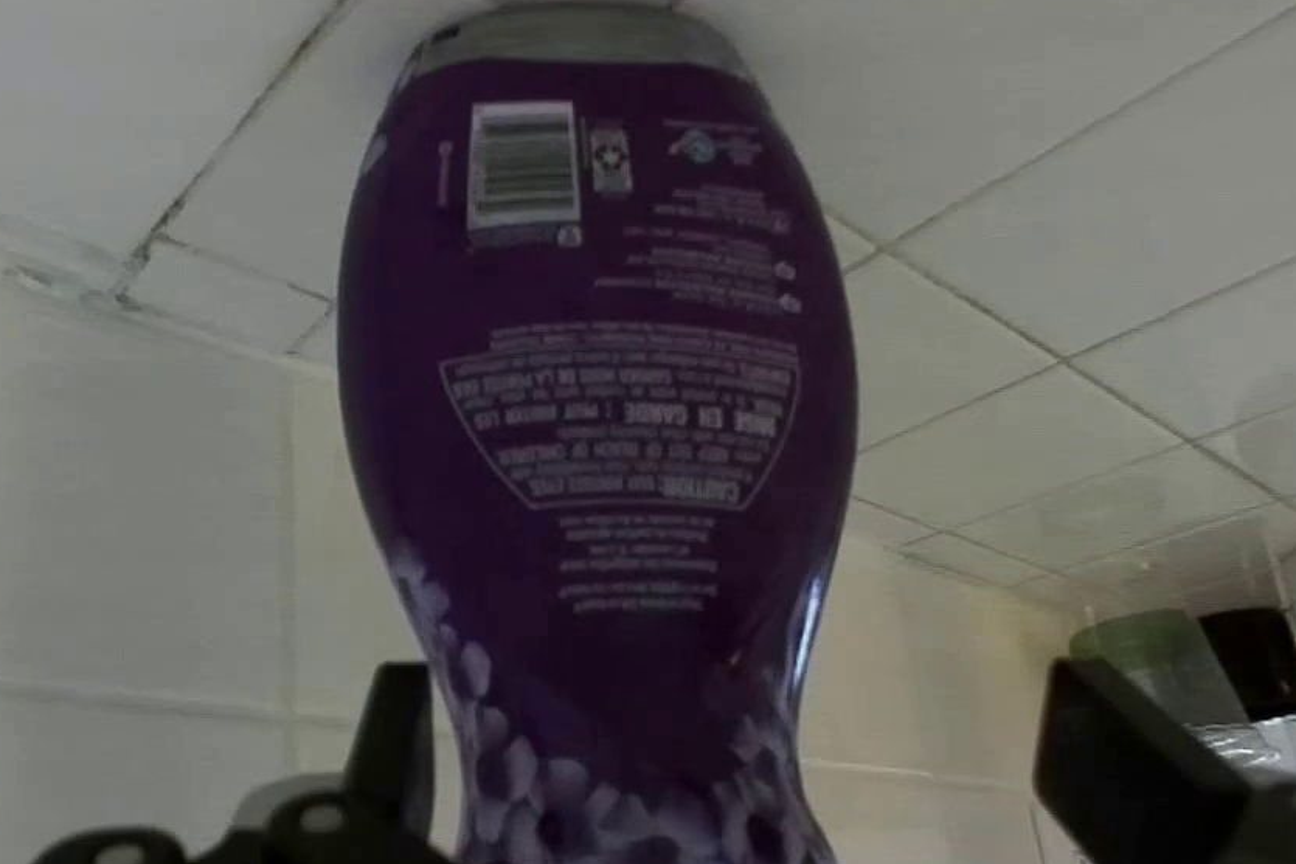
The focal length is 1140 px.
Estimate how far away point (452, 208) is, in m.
0.22
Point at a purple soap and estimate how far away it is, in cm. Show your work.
Pixel: (595, 368)
Opposite edges: (360, 489), (849, 475)
Span in pixels = sqrt((849 - 360)^2 + (489 - 475)^2) = 489 px
Real span ≈ 9.2 cm
Distance from the camera = focal length * real span / span in pixels = 1140 * 9.2 / 489 = 21.4 cm
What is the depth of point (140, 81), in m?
0.25
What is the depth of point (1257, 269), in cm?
35.3
